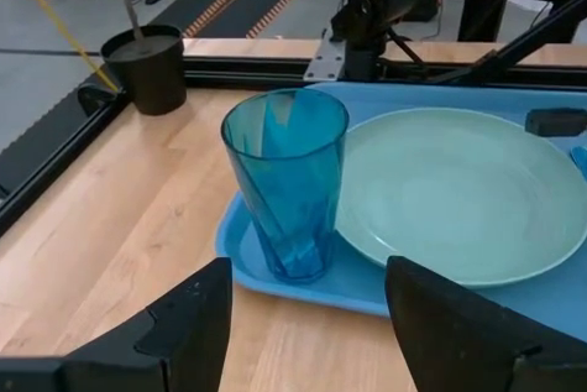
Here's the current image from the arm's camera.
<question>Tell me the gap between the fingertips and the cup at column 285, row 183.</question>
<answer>17.3 cm away.</answer>
